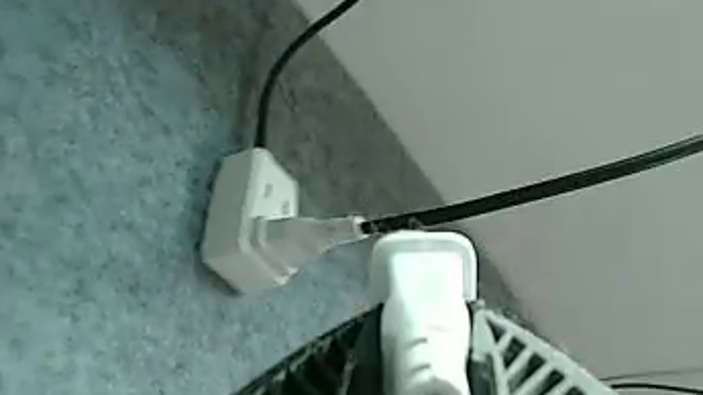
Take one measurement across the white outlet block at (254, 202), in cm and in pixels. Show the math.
Real span ≈ 5.5 cm
Opposite edges: (237, 287), (265, 149)
Span in the image = sqrt((265 - 237)^2 + (287 - 149)^2) = 141 px
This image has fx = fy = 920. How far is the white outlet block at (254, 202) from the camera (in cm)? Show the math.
Distance = focal length * real span / span in the image = 920 * 5.5 / 141 = 35.9 cm
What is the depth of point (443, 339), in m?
0.12
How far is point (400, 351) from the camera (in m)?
0.12
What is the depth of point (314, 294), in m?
0.40
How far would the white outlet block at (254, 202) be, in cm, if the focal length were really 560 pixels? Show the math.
Distance = focal length * real span / span in the image = 560 * 5.5 / 141 = 21.8 cm
